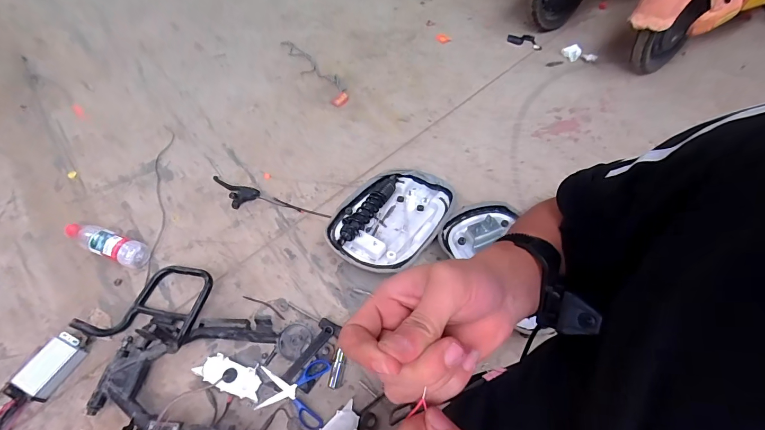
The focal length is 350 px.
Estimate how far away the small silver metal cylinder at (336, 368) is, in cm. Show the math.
Endpoints: (341, 349), (332, 389)
Actual span ≈ 8.8 cm
Span in the image = √((341 - 332)² + (389 - 349)²) = 41 px
Distance = focal length × actual span / span in the image = 350 × 8.8 / 41 = 75.1 cm
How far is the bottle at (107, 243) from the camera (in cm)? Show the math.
Endpoints: (64, 228), (148, 260)
Actual span ≈ 22.2 cm
Span in the image = √((148 - 64)² + (260 - 228)²) = 90 px
Distance = focal length × actual span / span in the image = 350 × 22.2 / 90 = 86.3 cm
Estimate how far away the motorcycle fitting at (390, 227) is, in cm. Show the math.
Endpoints: (431, 174), (350, 263)
Actual span ≈ 32.1 cm
Span in the image = √((431 - 350)² + (263 - 174)²) = 120 px
Distance = focal length × actual span / span in the image = 350 × 32.1 / 120 = 93.6 cm
